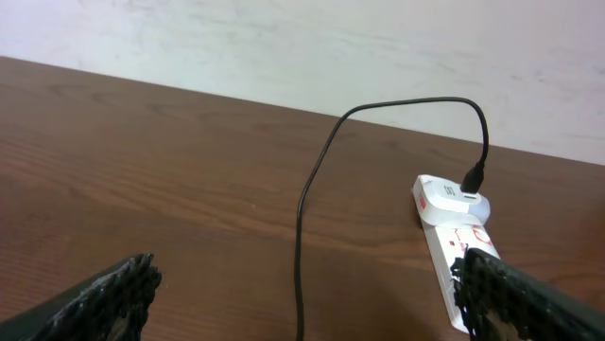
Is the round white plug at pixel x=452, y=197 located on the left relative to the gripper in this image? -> No.
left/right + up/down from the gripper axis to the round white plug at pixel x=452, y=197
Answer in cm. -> 15.7 to the right and 8.7 down
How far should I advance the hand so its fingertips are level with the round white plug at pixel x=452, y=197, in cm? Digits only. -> 20.4
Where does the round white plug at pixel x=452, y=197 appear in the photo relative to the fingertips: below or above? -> Above.
